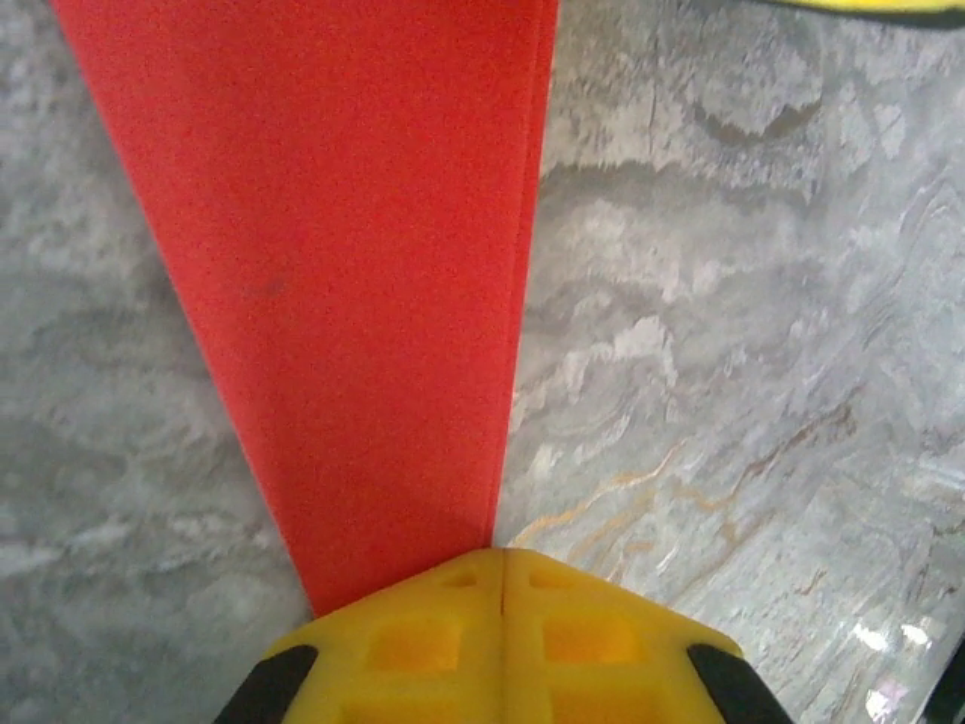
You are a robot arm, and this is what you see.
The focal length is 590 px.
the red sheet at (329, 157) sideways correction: Left 0.02 meters
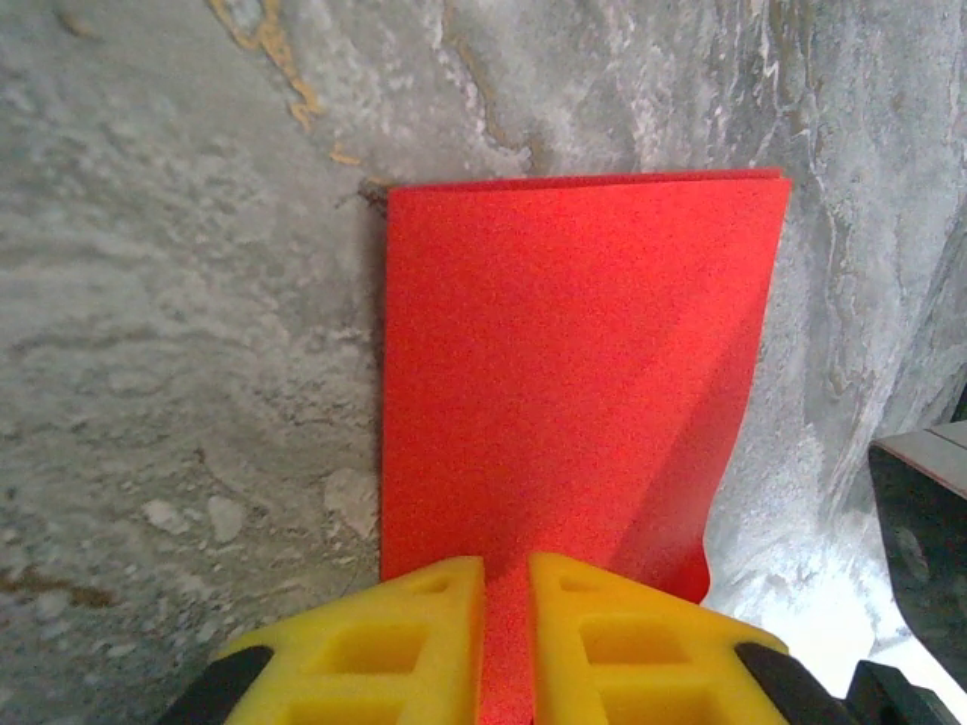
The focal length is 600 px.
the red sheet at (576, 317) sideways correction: Right 0.01 meters
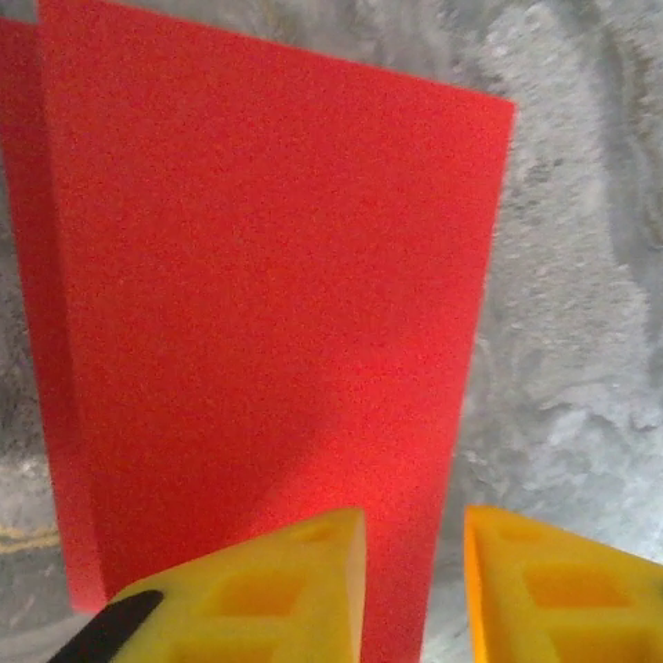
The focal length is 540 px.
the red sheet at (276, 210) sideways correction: Left 0.02 meters
